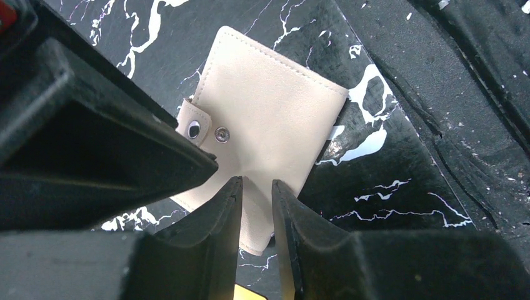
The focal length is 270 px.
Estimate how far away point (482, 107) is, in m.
0.121
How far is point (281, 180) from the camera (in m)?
0.140
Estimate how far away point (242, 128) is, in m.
0.143
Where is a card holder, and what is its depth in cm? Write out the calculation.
Position in the image: (256, 118)
Edge pixels: (180, 110), (307, 174)
Span in the image = sqrt((307 - 180)**2 + (174 - 110)**2) = 142 px
Physical span ~ 7.9 cm
Depth = focal length * physical span / span in the image = 270 * 7.9 / 142 = 15.0 cm
